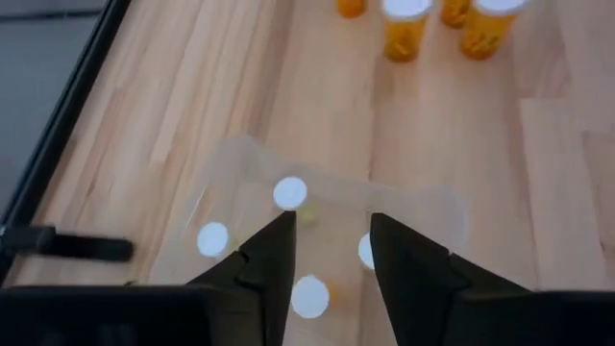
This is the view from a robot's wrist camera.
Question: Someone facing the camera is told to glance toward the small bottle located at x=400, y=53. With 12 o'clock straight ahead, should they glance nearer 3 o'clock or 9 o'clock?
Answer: 9 o'clock

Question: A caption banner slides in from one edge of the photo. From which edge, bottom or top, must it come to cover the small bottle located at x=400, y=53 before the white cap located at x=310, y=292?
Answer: top

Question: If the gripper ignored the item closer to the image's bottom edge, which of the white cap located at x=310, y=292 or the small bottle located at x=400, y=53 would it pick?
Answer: the small bottle

